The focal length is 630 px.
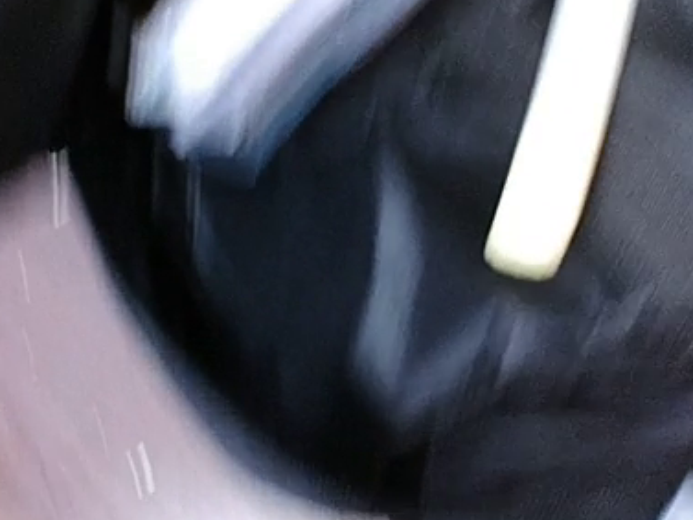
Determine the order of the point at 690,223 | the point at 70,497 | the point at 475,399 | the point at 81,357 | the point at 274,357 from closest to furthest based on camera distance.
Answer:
1. the point at 690,223
2. the point at 475,399
3. the point at 274,357
4. the point at 70,497
5. the point at 81,357

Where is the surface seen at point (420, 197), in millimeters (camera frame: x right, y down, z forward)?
(25, -21, 213)

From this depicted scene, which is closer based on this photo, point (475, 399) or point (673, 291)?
point (673, 291)

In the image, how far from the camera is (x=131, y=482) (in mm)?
243

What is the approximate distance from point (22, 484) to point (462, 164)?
0.832 feet

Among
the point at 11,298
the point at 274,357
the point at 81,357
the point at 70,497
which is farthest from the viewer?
the point at 11,298

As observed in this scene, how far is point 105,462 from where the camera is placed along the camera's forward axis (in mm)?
252

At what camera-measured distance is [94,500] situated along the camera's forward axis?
248mm

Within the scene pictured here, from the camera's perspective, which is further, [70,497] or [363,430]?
[70,497]

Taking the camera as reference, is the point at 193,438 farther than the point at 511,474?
Yes

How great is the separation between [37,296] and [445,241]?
22.3cm

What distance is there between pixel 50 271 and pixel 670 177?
291mm

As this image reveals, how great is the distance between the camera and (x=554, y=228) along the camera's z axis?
17.8 cm

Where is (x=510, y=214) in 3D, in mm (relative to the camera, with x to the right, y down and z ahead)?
(49, -14, 182)

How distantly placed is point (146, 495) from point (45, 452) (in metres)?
0.07

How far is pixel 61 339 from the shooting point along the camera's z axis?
28.7 centimetres

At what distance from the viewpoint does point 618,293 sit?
0.580ft

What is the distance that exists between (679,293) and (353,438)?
4.63 inches

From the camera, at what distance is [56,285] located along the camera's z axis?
11.89 inches

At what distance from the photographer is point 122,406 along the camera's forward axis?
25.8 centimetres

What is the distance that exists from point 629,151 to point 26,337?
11.57 inches

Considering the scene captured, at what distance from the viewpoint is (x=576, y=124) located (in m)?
0.18

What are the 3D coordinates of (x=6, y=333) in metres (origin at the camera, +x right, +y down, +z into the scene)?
(-0.188, 0.038, 0.308)
